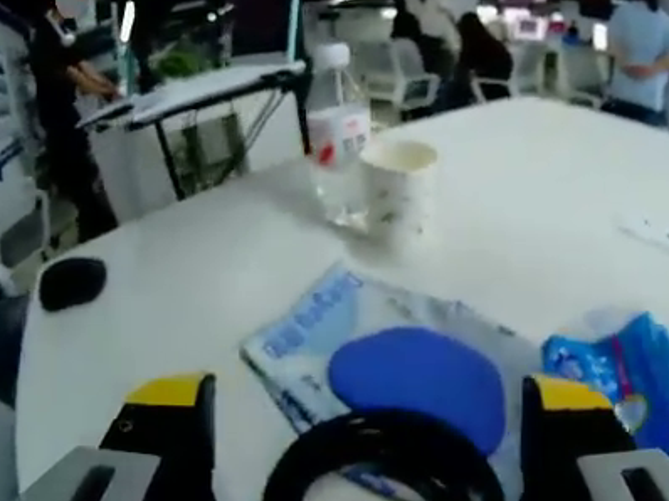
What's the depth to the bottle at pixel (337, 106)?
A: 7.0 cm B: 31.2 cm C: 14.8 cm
B
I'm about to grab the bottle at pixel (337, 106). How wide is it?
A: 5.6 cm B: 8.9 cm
A
